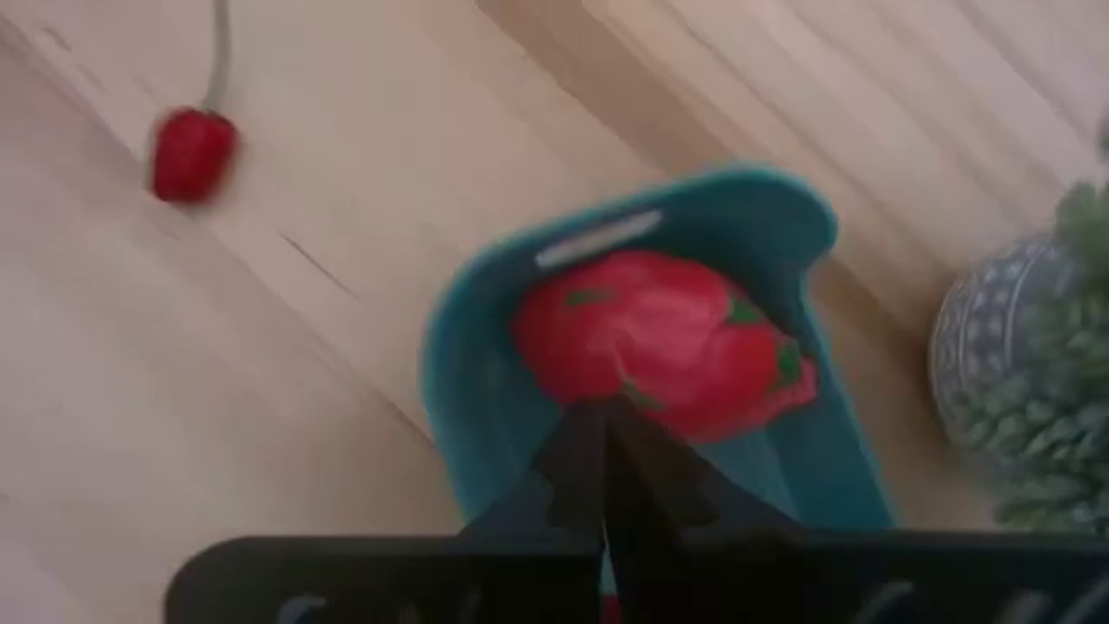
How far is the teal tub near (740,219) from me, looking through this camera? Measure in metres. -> 0.141 m.
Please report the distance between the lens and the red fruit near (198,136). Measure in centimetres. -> 15.6 cm.
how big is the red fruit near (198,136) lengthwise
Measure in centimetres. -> 2.6 cm.
